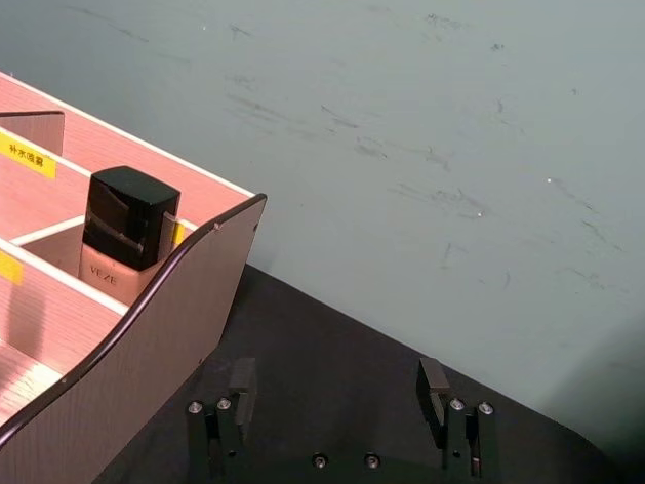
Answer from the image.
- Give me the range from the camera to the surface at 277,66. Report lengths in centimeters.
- 38.5 centimeters
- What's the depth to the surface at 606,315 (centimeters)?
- 38.2 centimeters
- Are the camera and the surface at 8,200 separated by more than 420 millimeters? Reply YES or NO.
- NO
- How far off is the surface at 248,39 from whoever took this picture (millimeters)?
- 384 millimeters
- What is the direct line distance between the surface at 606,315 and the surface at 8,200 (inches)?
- 19.7 inches
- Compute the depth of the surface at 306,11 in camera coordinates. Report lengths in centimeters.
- 36.1 centimeters
